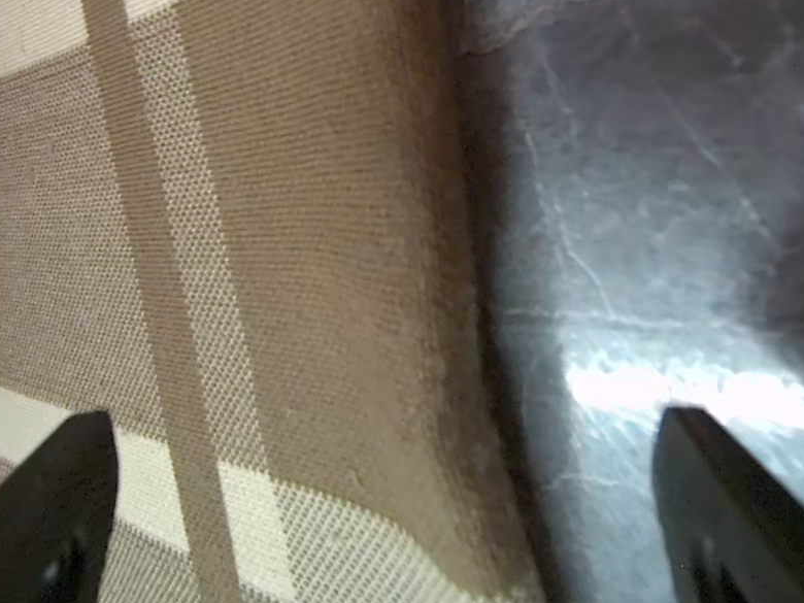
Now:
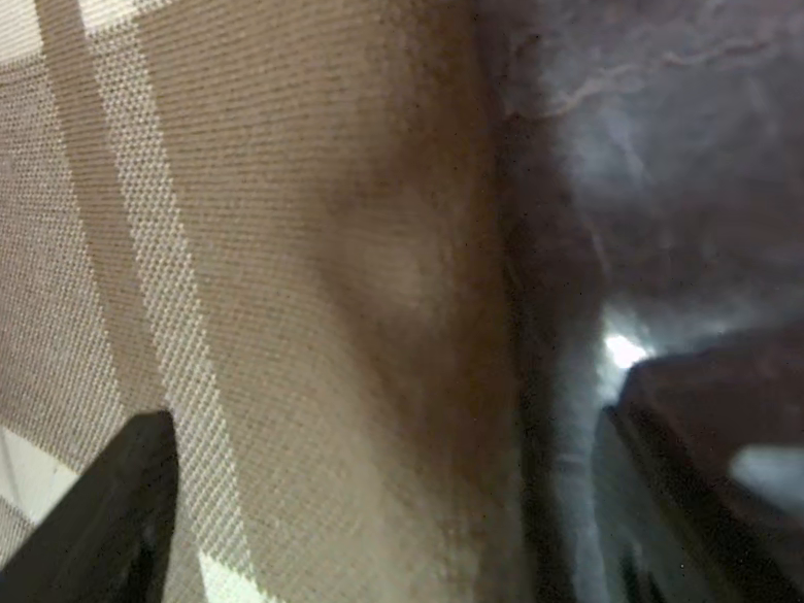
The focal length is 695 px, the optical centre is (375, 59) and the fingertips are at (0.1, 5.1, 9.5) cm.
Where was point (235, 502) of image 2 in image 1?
[252, 405]
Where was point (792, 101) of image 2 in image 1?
[646, 18]
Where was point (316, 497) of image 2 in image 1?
[320, 379]
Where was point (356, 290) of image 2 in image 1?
[354, 188]
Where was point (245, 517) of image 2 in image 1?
[261, 416]
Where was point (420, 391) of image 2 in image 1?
[402, 245]
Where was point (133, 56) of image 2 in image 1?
[171, 36]
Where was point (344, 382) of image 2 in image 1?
[344, 266]
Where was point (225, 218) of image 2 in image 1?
[247, 158]
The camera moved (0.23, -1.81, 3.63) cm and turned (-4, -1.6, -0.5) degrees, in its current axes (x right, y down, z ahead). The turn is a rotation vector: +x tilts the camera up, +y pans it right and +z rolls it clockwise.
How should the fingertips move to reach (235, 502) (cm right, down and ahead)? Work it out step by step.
Match in image 1: (252, 405)
Lens distortion: small
Corrected for the turn = (252, 405) rotated by (4, 1.6, 0.5) degrees = (273, 344)
Shift in y = 344 - 502 = -158 px
Pixels from centre = 344 - 59 = 285 px
Depth = (focal length * move down - pixels from centre * move ahead) / shift = (695 * (-1.81) - 285 * 3.63) / (-158) = (-1257.95 - 1034.55) / (-158) = -2292.5 / (-158) = 14.5 cm
Right of the camera: about -2.9 cm
Down from the camera: about 8.6 cm
Offset = (right, down, depth) - fingertips = (-2.9, 8.6, 14.5) - (0.1, 5.1, 9.5) = (-3.0, 3.5, 5.0) cm
Would closing now pinch that exact spot? no
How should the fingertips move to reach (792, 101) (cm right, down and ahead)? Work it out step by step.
Match in image 1: (646, 18)
Lens distortion: small
Corrected for the turn = (646, 18) rotated by (4, 1.6, 0.5) degrees = (671, -29)
Shift in y = -29 - 101 = -130 px
Pixels from centre = -29 - 59 = -88 px
Depth = (focal length * move down - pixels from centre * move ahead) / shift = (695 * (-1.81) - (-88) * 3.63) / (-130) = (-1257.95 - (-319.44)) / (-130) = -938.51 / (-130) = 7.2 cm
Right of the camera = (x - centre x) * depth / focal length = (792 - 375) * 7.2 / 695 = 4.3 cm
Down from the camera = (y - centre y) * depth / focal length = (101 - 59) * 7.2 / 695 = 0.4 cm
Offset = (right, down, depth) - fingertips = (4.3, 0.4, 7.2) - (0.1, 5.1, 9.5) = (4.2, -4.7, -2.3) cm
Would closing now pinch that exact spot? no
